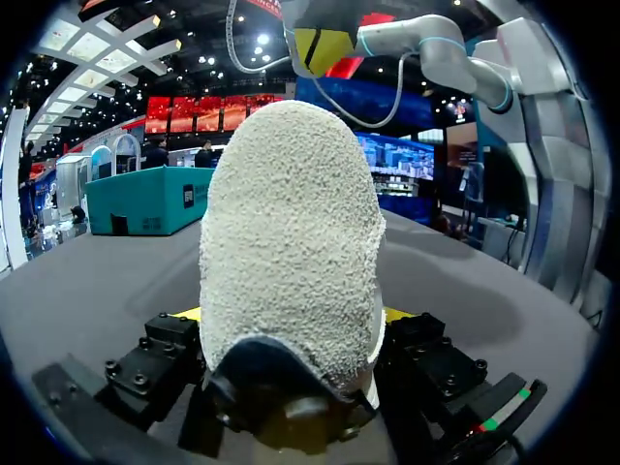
<question>Would you say pixel <453, 303> lies more than 9 cm from where the camera is? (Y/N)</question>
<answer>Y</answer>
<question>quick q: pixel <181, 309> farther from cam than pixel <138, 270>? (Y/N)</question>
<answer>N</answer>
<question>please estimate depth for pixel <184, 232>
No need to be exact. Answer in a sentence.</question>
<answer>The distance from the camera to pixel <184, 232> is 39 cm.</answer>
<question>how about pixel <163, 83>, is it farther than 160 cm from the camera
(Y/N)</question>
<answer>Y</answer>
